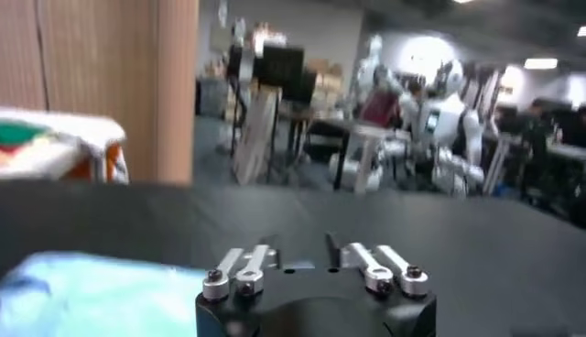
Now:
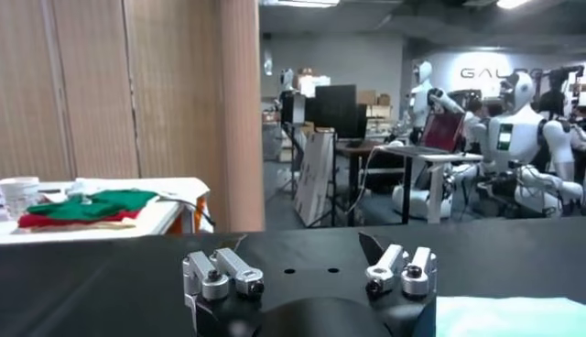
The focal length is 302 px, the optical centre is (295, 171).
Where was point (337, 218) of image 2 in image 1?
[272, 179]
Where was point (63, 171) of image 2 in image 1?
out of view
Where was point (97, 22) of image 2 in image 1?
out of view
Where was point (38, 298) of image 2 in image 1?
out of view
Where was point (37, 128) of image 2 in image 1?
out of view
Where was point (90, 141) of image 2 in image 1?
out of view
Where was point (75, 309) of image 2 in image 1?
out of view
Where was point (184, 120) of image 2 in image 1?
[108, 54]
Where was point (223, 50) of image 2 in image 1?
out of view
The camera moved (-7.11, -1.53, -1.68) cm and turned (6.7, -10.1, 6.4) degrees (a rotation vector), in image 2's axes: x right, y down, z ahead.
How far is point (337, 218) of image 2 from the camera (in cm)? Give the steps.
Match in image 1: (272, 179)
Lens distortion: small
Corrected for the turn = (272, 179) rotated by (-6.7, 10.1, -6.4) degrees = (328, 214)
Shift in x = 328 - 337 = -9 px, too small to triangulate
Depth by eye ≈ 272.0 cm
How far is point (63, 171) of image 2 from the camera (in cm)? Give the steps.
Match in image 1: out of view, so can't triangulate
Depth by eye ≈ 155.2 cm
